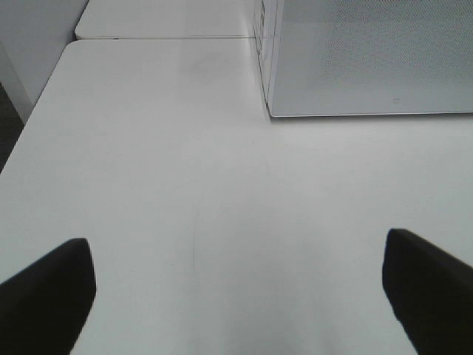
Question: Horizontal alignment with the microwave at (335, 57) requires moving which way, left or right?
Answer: Right.

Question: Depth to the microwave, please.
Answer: 46.2 centimetres.

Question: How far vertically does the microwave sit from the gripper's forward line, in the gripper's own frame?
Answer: 3.1 centimetres up.

